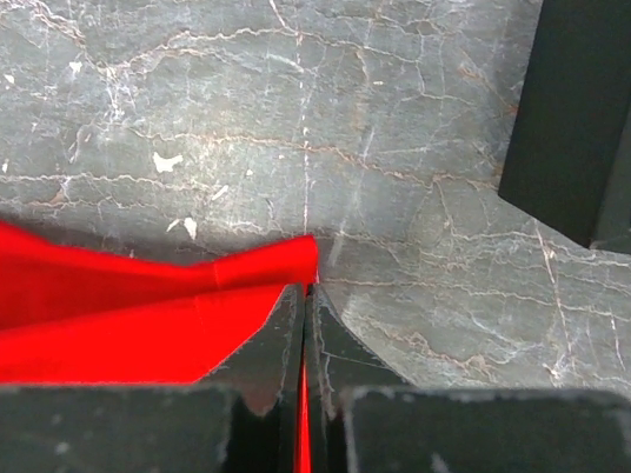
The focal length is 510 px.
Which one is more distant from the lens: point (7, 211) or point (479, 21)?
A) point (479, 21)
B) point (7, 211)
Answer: B) point (7, 211)
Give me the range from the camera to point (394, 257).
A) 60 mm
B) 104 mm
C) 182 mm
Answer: C) 182 mm
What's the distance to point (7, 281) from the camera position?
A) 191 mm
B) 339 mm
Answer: A) 191 mm
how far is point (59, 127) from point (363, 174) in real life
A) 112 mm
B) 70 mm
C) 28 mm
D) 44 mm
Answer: A) 112 mm
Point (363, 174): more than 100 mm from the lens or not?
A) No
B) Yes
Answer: B) Yes
